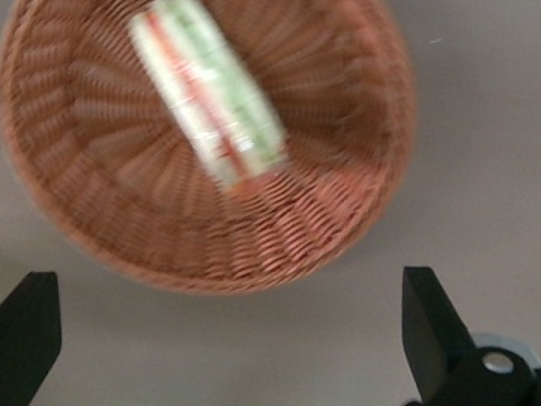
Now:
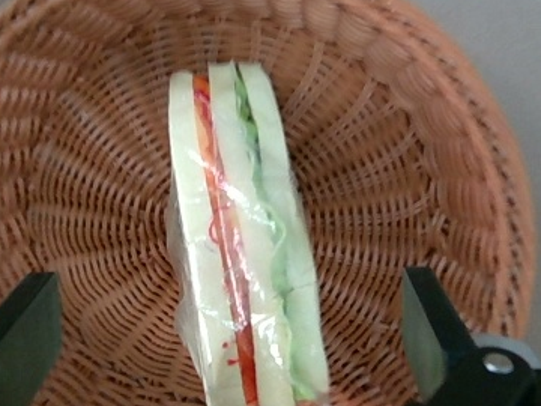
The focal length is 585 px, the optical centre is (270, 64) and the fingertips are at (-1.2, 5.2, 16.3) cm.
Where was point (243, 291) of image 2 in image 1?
[216, 118]
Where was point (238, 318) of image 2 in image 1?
[218, 132]
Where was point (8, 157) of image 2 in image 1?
[59, 117]
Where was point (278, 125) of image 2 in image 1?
[209, 19]
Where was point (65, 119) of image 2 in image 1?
[82, 79]
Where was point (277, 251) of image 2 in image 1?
[230, 89]
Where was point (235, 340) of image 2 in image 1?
[221, 144]
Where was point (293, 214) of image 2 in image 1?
[234, 65]
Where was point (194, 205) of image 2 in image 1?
[171, 86]
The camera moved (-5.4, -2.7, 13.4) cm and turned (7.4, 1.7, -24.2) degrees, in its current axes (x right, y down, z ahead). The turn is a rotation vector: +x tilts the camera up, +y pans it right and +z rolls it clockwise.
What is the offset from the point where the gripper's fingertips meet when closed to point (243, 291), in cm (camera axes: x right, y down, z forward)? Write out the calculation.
Same point in image 1: (216, 118)
Lens distortion: small
Corrected for the turn = (216, 118) rotated by (-7.4, -1.7, 24.2) degrees = (164, 162)
Disparity in y = 162 − 291 = -129 px
Pixels from centre = 162 − 64 = 98 px
Depth = (focal length × move down − pixels from centre × move ahead) ÷ disparity = (585 × (-2.7) − 98 × 13.4) ÷ (-129) = (-1579.5 − 1313.2) ÷ (-129) = -2892.7 ÷ (-129) = 22.4 cm
Right of the camera = (x − centre x) × depth ÷ focal length = (243 − 270) × 22.4 ÷ 585 = -1.0 cm
Down from the camera = (y − centre y) × depth ÷ focal length = (291 − 64) × 22.4 ÷ 585 = 8.7 cm
Offset = (right, down, depth) − fingertips = (-1.0, 8.7, 22.4) − (-1.2, 5.2, 16.3) = (0.2, 3.5, 6.1) cm
If I closed now, would that point be between the fingertips? no
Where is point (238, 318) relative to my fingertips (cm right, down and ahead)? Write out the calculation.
Same point in image 1: (218, 132)
Lens distortion: small
Corrected for the turn = (218, 132) rotated by (-7.4, -1.7, 24.2) degrees = (160, 176)
Disparity in y = 176 − 318 = -142 px
Pixels from centre = 176 − 64 = 112 px
Depth = (focal length × move down − pixels from centre × move ahead) ÷ disparity = (585 × (-2.7) − 112 × 13.4) ÷ (-142) = (-1579.5 − 1500.8) ÷ (-142) = -3080.3 ÷ (-142) = 21.7 cm
Right of the camera = (x − centre x) × depth ÷ focal length = (238 − 270) × 21.7 ÷ 585 = -1.2 cm
Down from the camera = (y − centre y) × depth ÷ focal length = (318 − 64) × 21.7 ÷ 585 = 9.4 cm
Offset = (right, down, depth) − fingertips = (-1.2, 9.4, 21.7) − (-1.2, 5.2, 16.3) = (0.0, 4.2, 5.4) cm
If I closed now, would that point be between the fingertips? no
